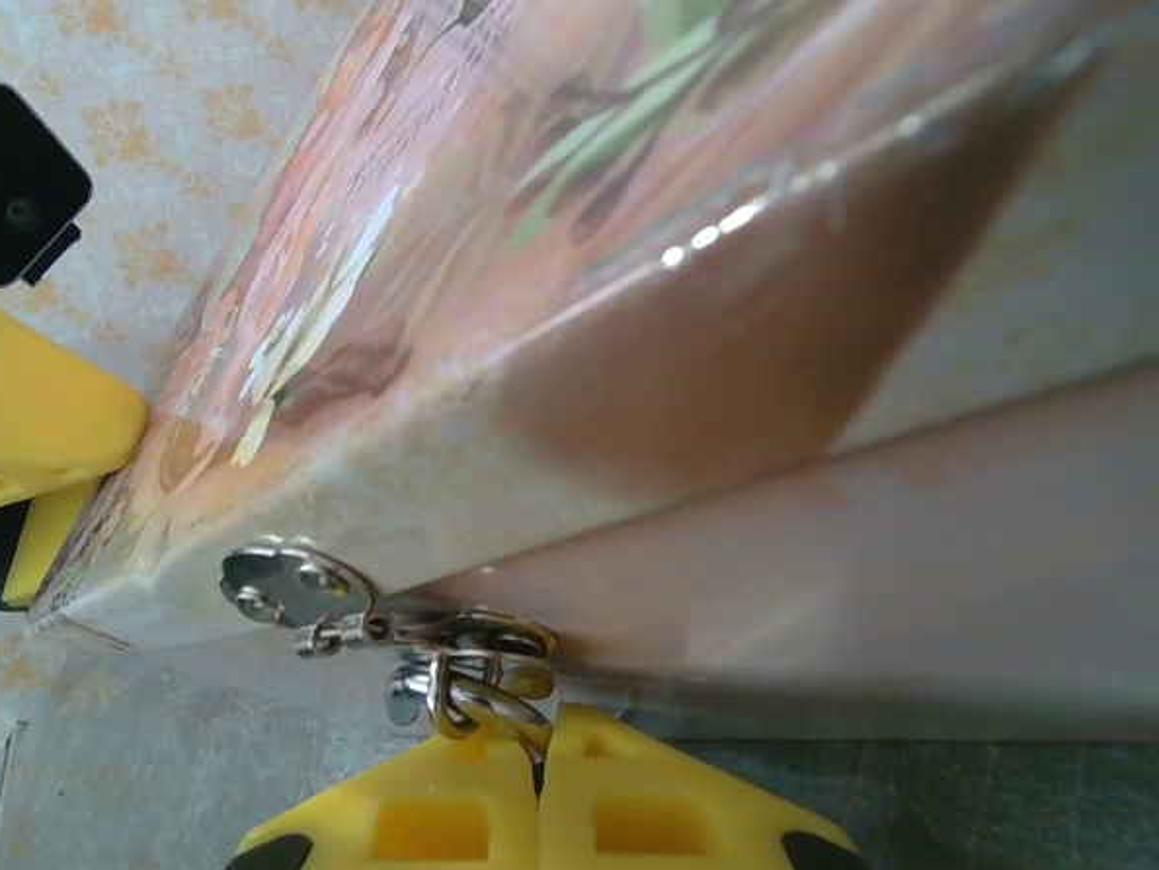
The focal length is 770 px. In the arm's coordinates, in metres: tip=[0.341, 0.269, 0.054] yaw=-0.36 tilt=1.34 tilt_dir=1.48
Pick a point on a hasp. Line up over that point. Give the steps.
Hasp: pixel (297, 584)
Where the gripper would land: (545, 748)
Gap right in the image ≈ 0.005 m (as if seen from straight overhead; perspective puts the point's pixel left of the landing spot)
Gap up in the image ≈ 0.004 m
Image right, in the arm's axes = (cos(yaw), sin(yaw)) = (cos(-0.36), sin(-0.36)) = (0.936, -0.352)
Image up, in the arm's axes = (-sin(yaw), cos(yaw)) = (0.352, 0.936)
Move = gap right · image right + gap up · image up = 0.005 · (0.936, -0.352) + 0.004 · (0.352, 0.936) = (0.006, 0.002) m
Target = tip + move = (0.341, 0.269) + (0.006, 0.002) = (0.347, 0.271) m
Distance to move = √(0.006² + 0.002²) = 0.006 m
Lined up to begin with (within 0.02 m)? 0.006 < 0.02, so yes
